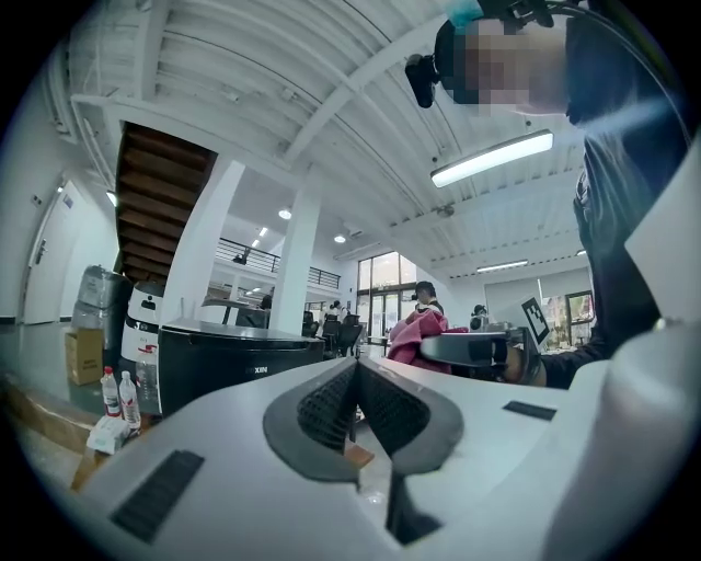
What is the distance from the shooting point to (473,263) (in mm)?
3476

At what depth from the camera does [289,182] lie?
1637mm

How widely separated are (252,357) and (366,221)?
227.0 cm

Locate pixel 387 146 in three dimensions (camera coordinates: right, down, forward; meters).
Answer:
(0.332, -1.332, 1.413)

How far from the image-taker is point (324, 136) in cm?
134.8

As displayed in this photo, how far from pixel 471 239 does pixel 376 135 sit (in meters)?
2.73

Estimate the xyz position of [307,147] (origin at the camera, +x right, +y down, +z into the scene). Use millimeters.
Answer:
(-509, -1393, 1475)

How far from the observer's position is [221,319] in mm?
1279

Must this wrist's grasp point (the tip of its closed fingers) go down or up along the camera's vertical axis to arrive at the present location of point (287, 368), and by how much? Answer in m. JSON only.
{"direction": "down", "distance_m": 0.198}

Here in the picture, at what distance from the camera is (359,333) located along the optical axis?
2.67 metres

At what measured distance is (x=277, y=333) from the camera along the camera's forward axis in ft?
1.77

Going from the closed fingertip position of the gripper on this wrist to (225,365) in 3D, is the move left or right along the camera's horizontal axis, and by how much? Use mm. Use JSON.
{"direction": "left", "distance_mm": 298}

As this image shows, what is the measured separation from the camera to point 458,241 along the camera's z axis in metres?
3.05

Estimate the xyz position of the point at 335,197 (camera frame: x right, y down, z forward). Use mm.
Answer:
(-234, -980, 1928)

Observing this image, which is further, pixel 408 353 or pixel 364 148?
pixel 364 148

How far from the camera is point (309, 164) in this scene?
1696 millimetres

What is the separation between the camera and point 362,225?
2425 millimetres

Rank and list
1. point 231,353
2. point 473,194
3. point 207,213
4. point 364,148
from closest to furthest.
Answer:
1. point 231,353
2. point 207,213
3. point 364,148
4. point 473,194

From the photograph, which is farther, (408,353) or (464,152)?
(464,152)

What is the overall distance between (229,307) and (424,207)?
2.76 meters

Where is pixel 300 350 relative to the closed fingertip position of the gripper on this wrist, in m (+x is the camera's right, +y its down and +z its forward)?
(-0.164, 0.159, 0.332)

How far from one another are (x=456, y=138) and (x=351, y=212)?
148.9 centimetres

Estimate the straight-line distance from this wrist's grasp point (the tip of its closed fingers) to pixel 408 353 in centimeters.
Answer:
7.1

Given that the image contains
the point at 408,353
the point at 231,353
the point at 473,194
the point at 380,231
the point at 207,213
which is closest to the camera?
the point at 408,353

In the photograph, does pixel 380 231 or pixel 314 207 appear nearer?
pixel 314 207

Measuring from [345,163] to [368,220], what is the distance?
0.89 metres

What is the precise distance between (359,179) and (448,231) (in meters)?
1.93
